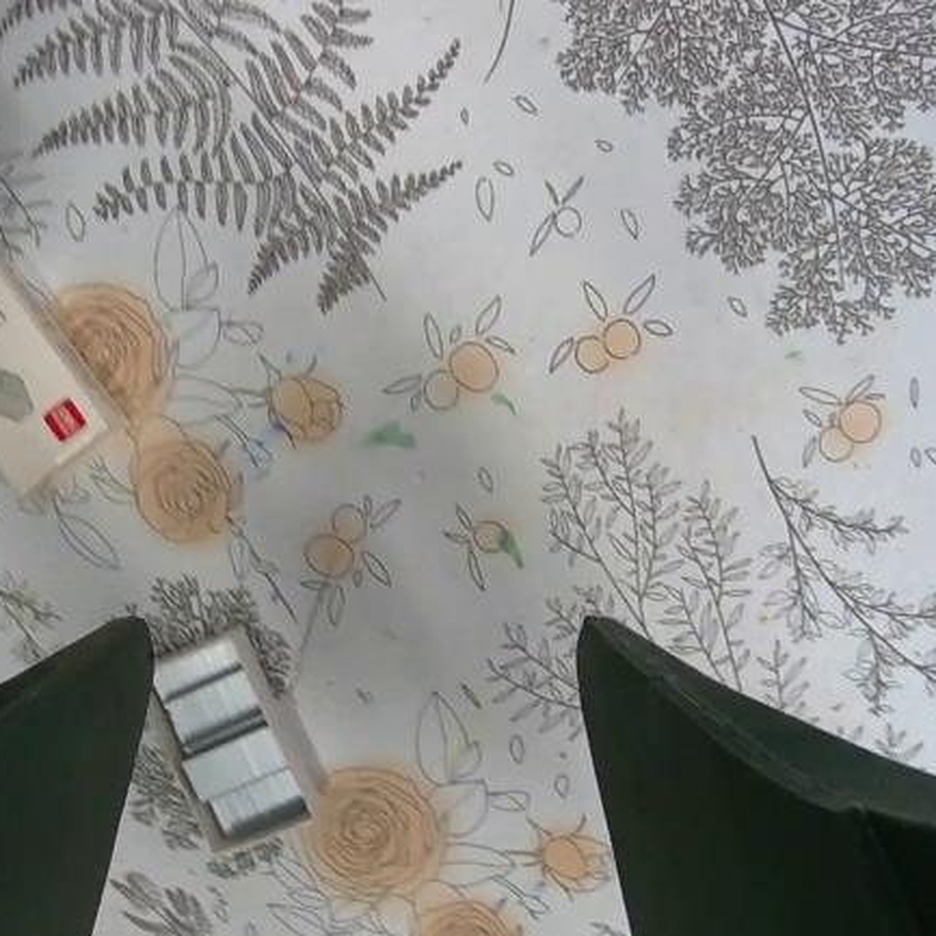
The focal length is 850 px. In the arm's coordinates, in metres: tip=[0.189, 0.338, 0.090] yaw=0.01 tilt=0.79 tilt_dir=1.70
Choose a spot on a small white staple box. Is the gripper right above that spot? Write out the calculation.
Small white staple box: pixel (35, 409)
Going straight down, the gripper lands at: (399, 577)
Gap right in the picture ≈ -0.090 m
Gap up in the picture ≈ 0.043 m
Picture right, in the arm's axes = (cos(yaw), sin(yaw)) = (cos(0.01), sin(0.01)) = (1.000, 0.010)
Picture up, in the arm's axes = (-sin(yaw), cos(yaw)) = (-0.010, 1.000)
Move = gap right × picture right + gap up × picture up = -0.090 × (1.000, 0.010) + 0.043 × (-0.010, 1.000) = (-0.090, 0.042) m
Target = tip + move = (0.189, 0.338) + (-0.090, 0.042) = (0.099, 0.380) m
Distance to move = √((-0.090)² + 0.042²) = 0.099 m
Lined up (within 0.02 m)? 0.099 ≥ 0.02, so no
